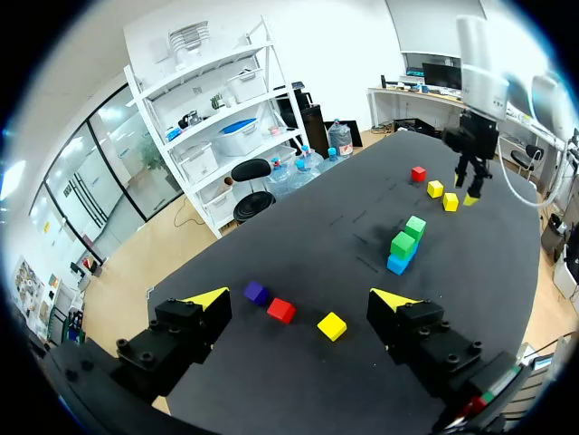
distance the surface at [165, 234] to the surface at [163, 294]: 2.2 m
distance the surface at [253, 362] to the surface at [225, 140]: 1.5 m
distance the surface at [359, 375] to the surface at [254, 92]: 1.6 m
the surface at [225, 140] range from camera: 1.4 m
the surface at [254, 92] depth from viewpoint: 1.2 m
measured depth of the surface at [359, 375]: 0.2 m
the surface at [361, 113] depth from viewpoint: 2.3 m
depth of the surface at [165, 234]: 2.0 m
